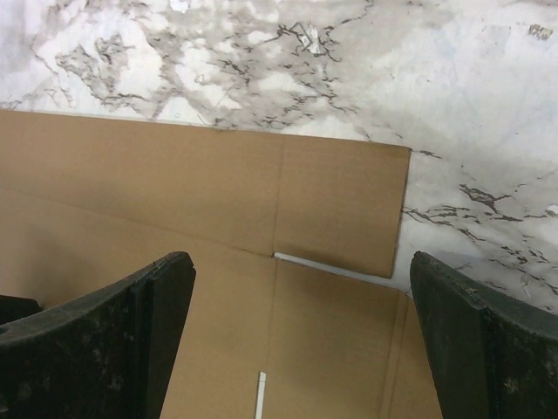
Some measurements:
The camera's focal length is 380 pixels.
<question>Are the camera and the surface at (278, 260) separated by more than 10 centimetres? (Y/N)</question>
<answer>Y</answer>
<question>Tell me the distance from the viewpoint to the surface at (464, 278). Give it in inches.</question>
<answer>about 4.1 inches</answer>
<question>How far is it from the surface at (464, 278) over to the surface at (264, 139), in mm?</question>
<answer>about 115 millimetres</answer>
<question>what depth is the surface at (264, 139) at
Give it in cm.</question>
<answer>about 18.6 centimetres</answer>
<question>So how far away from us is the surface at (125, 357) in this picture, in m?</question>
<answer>about 0.100 metres</answer>
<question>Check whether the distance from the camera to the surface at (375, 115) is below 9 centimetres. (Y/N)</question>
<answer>N</answer>
